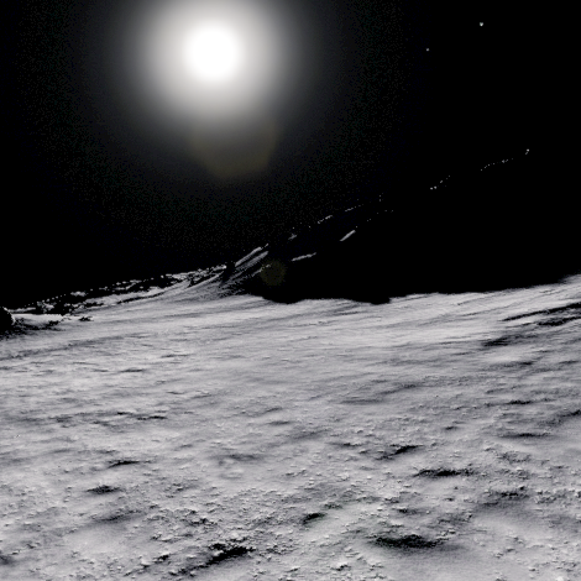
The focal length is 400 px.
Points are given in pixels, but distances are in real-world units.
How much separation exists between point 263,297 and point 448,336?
3807 centimetres

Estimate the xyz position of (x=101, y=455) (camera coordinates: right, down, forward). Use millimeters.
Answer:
(-4232, 3749, 8488)

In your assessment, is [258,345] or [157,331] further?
[157,331]

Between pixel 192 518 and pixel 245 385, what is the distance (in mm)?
7815

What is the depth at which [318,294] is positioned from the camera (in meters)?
47.5

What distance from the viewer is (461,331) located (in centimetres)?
1876

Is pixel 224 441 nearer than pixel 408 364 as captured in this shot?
Yes

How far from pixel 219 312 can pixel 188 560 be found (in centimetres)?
4190

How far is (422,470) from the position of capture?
6.72 metres

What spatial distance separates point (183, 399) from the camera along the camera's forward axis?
1248 cm

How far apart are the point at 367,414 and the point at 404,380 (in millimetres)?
3080

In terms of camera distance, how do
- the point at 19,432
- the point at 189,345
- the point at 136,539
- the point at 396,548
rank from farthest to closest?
the point at 189,345
the point at 19,432
the point at 136,539
the point at 396,548

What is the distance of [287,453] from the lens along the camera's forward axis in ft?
25.9

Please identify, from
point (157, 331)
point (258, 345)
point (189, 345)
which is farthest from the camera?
point (157, 331)

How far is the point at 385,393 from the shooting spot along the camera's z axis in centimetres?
1109

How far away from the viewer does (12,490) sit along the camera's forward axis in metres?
7.13

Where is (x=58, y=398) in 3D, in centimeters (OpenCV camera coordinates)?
(-868, 414, 1439)

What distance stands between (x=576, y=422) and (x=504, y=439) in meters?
1.76

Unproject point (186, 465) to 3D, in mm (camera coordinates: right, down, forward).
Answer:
(-2121, 3585, 7649)

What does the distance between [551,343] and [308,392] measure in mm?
9567

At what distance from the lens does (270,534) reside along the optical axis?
5214 millimetres

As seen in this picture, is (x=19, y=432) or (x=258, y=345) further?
(x=258, y=345)

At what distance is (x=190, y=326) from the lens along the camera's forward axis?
112ft
